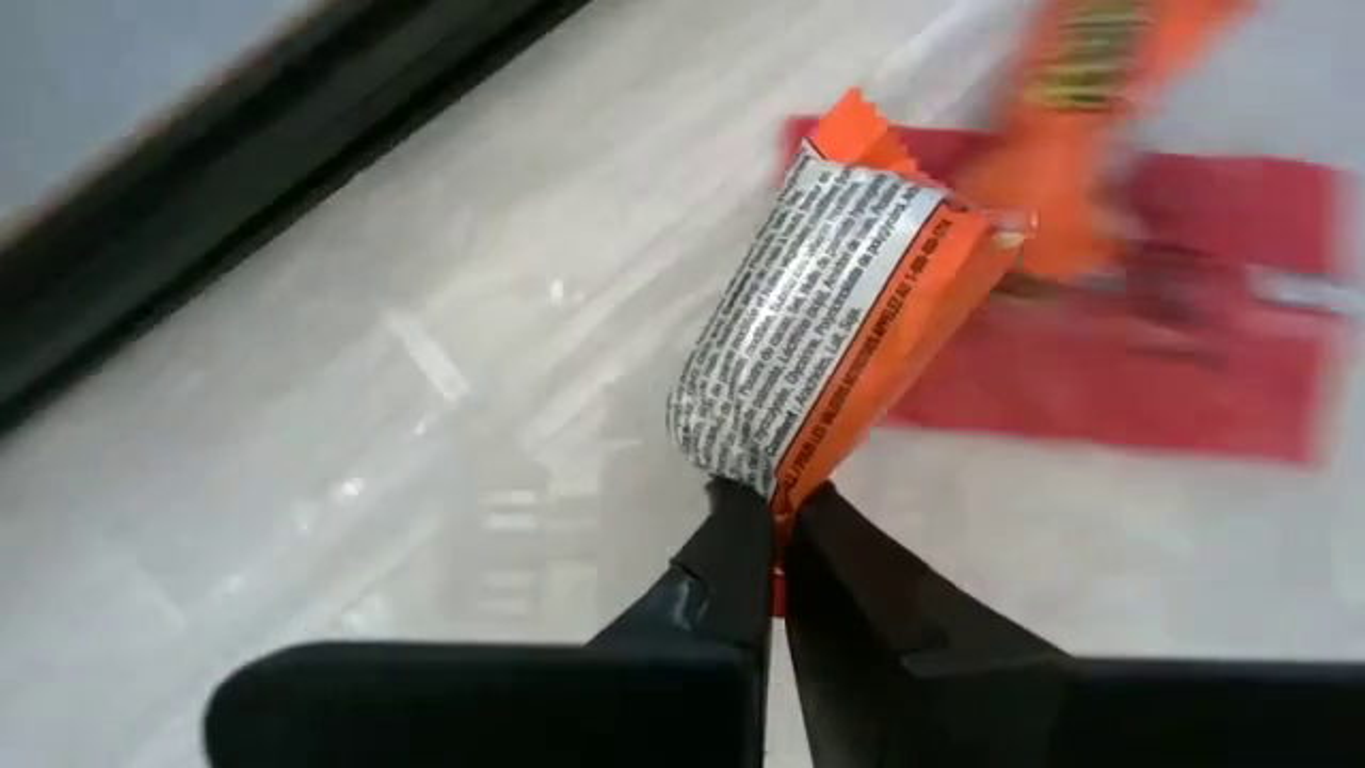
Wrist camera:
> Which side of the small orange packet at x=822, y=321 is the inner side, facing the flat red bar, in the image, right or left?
right
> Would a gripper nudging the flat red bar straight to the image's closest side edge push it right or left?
right
